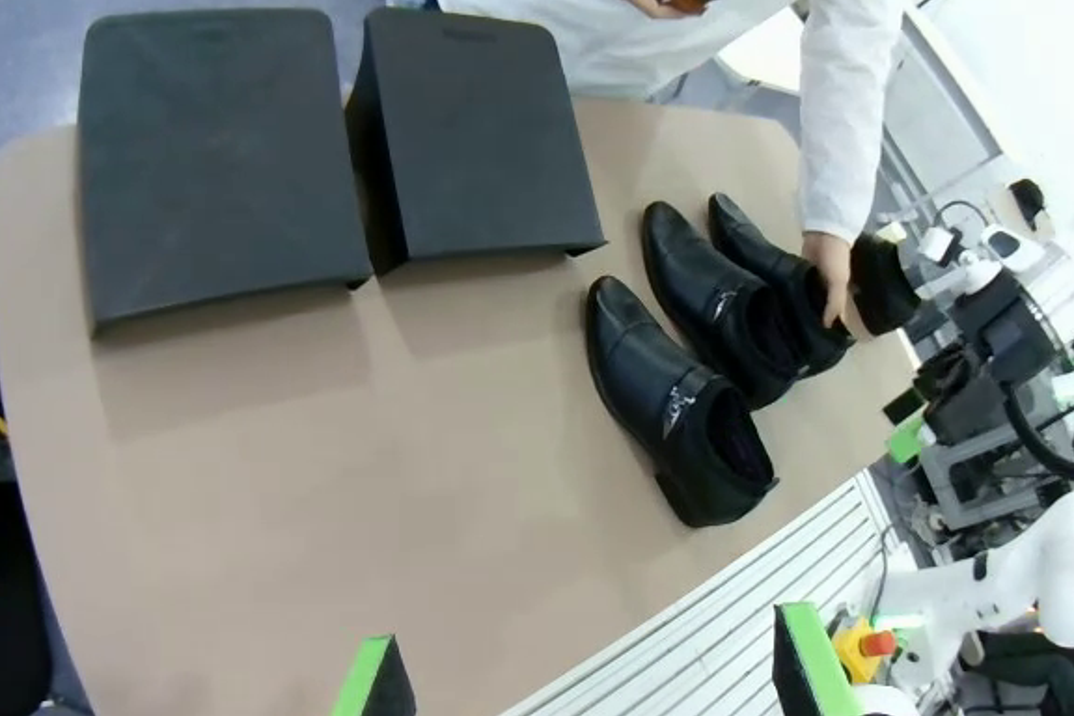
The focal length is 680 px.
the black shoe located at column 679, row 409 max extent = 26.9 centimetres
the black shoe located at column 679, row 409 width across = 9.8 centimetres
